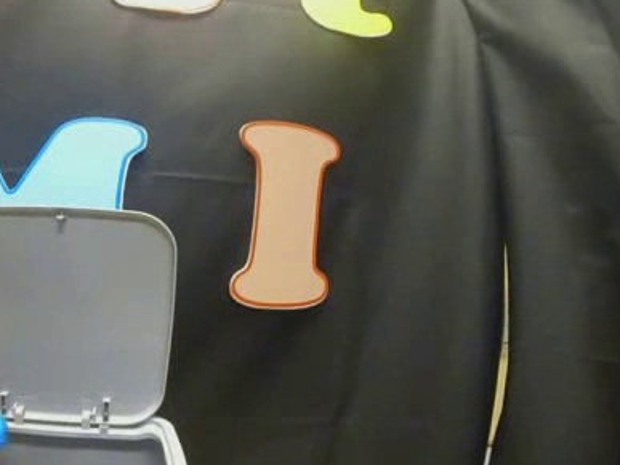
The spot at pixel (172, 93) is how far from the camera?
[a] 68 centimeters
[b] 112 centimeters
a
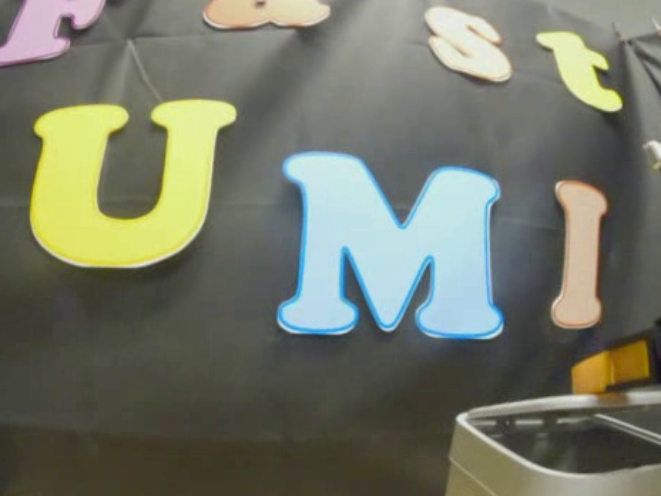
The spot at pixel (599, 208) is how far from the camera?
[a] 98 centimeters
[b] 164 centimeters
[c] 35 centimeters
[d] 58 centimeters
a
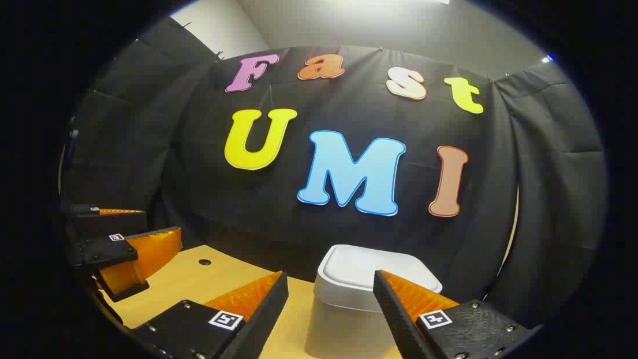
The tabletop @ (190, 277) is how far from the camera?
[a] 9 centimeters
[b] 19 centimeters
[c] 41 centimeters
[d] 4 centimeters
c
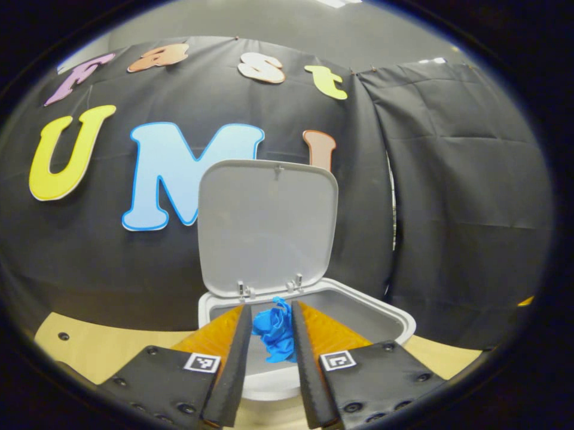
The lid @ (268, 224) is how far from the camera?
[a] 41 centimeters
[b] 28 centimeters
b
